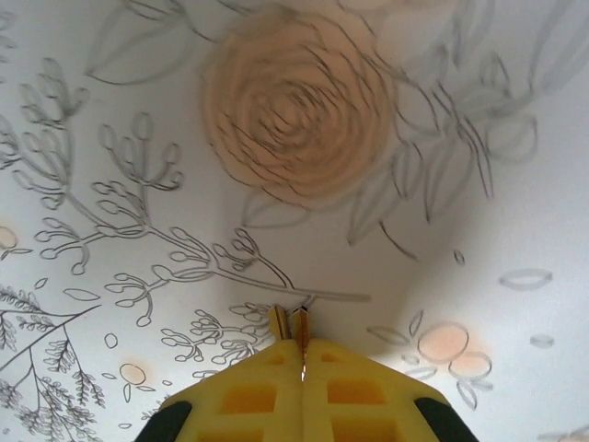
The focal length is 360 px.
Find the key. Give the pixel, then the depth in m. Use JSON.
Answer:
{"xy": [290, 322], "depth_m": 0.093}

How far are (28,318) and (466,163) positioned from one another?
5.18 inches

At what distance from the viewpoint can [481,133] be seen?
67 mm

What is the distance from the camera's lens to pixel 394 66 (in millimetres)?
65

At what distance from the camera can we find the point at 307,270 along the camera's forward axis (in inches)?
3.39

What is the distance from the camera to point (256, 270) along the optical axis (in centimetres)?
8.9

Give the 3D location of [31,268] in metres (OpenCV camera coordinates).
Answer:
(-0.077, 0.014, 0.103)

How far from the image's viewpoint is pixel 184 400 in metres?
0.063

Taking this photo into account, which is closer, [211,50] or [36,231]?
[211,50]

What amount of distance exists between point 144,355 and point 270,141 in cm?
7.9

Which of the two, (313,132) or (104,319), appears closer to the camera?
(313,132)

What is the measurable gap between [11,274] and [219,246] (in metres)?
0.069

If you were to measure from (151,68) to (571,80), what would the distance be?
78 millimetres

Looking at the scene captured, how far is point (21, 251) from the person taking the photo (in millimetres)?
101

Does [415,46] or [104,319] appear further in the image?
[104,319]

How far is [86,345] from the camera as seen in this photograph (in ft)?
0.368

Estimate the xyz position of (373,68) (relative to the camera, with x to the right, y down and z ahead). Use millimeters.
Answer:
(14, -28, 66)

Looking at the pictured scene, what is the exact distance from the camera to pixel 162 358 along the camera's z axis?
0.355ft
